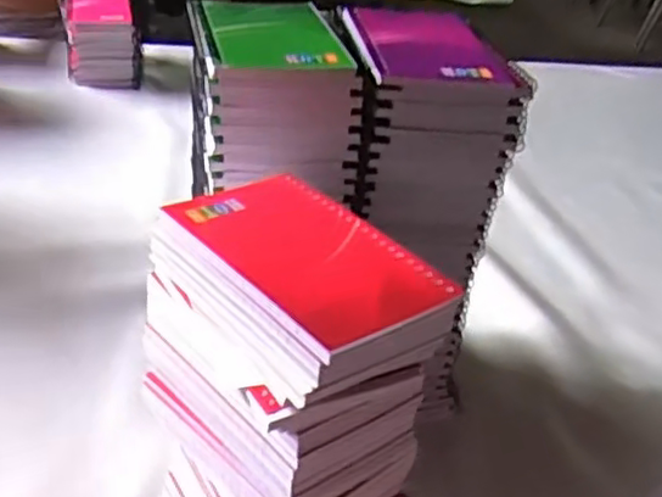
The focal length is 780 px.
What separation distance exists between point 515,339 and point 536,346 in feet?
0.064

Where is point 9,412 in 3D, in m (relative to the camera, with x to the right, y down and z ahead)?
(-0.236, 0.120, 0.571)

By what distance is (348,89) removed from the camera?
0.445m

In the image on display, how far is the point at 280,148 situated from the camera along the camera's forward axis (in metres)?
0.460

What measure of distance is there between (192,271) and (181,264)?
0.011 m

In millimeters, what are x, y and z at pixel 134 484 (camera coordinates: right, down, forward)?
(-132, 158, 524)

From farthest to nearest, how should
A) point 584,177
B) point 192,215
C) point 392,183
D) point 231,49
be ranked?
point 584,177 → point 392,183 → point 231,49 → point 192,215

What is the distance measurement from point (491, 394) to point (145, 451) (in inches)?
11.10

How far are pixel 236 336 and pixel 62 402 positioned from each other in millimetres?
291

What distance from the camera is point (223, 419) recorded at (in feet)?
1.267

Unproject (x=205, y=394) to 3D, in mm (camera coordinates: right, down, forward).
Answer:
(-63, 73, 393)

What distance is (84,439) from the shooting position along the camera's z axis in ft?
1.826

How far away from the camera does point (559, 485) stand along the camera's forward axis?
1.863 feet

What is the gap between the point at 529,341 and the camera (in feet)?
2.272

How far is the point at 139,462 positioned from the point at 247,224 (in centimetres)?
24.2

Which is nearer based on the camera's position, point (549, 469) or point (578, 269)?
point (549, 469)

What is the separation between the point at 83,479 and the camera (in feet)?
1.733

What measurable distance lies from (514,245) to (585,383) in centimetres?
21.6

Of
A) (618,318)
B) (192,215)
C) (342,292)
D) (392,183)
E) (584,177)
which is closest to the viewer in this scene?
(342,292)

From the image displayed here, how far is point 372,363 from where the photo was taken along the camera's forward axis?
1.088ft

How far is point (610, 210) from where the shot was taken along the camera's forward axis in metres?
0.994

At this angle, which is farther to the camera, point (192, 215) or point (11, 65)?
point (11, 65)

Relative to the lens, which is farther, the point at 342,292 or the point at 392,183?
the point at 392,183
